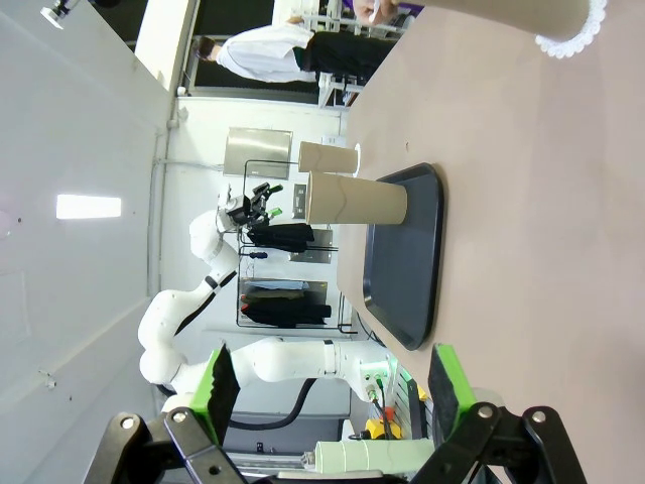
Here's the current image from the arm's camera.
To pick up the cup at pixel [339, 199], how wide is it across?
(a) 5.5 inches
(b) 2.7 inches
b

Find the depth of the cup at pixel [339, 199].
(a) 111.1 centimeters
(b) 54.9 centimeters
b

